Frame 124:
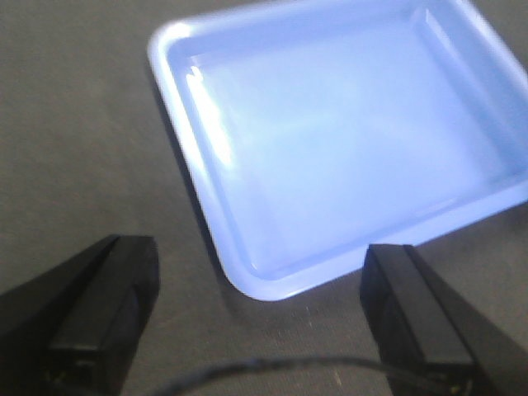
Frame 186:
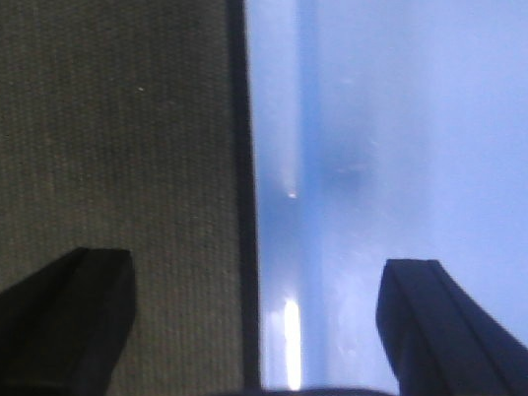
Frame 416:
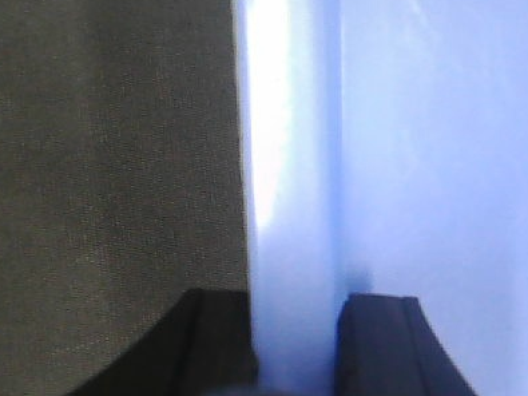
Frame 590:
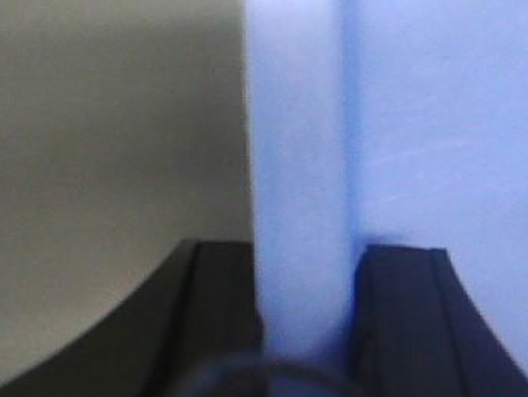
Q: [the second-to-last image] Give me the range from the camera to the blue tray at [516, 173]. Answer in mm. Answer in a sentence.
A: The range from the camera to the blue tray at [516, 173] is 151 millimetres.
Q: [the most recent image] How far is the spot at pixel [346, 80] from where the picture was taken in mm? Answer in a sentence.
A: In camera coordinates, the spot at pixel [346, 80] has a depth of 148 millimetres.
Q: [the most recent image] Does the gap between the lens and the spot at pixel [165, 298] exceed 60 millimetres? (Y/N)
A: Y
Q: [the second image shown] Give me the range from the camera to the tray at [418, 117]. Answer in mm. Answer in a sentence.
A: The range from the camera to the tray at [418, 117] is 190 millimetres.
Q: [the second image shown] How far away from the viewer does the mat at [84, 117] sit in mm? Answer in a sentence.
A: The mat at [84, 117] appears at a camera distance of 195 millimetres.
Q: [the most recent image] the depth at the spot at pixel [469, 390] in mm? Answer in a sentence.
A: Measured from the camera, the spot at pixel [469, 390] is 81 millimetres away.
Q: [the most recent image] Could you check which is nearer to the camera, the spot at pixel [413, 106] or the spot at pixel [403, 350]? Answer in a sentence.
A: Between the spot at pixel [413, 106] and the spot at pixel [403, 350], the one more in the foreground is the spot at pixel [403, 350].
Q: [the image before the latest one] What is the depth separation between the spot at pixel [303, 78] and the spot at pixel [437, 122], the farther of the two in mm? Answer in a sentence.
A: Taking the spot at pixel [303, 78] as the reference, the spot at pixel [437, 122] is farther away by 39 millimetres.
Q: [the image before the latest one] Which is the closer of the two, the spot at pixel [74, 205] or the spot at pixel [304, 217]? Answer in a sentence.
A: In the comparison between the spot at pixel [74, 205] and the spot at pixel [304, 217], the closer to the camera is the spot at pixel [304, 217].
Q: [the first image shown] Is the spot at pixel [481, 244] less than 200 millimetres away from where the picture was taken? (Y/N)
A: N
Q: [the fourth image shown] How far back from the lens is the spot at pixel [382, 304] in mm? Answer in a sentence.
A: The distance from the camera to the spot at pixel [382, 304] is 96 millimetres.
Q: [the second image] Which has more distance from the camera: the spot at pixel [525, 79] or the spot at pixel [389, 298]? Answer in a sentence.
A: Given the spot at pixel [389, 298] and the spot at pixel [525, 79], the farther one from the lens is the spot at pixel [525, 79].
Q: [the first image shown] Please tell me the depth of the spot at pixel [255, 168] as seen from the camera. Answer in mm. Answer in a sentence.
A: The range from the camera to the spot at pixel [255, 168] is 358 millimetres.
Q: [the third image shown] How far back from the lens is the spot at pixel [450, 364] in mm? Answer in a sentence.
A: Looking through the camera, the spot at pixel [450, 364] is about 90 millimetres away.
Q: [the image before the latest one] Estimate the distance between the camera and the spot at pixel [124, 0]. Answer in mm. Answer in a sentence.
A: Looking through the camera, the spot at pixel [124, 0] is about 349 millimetres away.
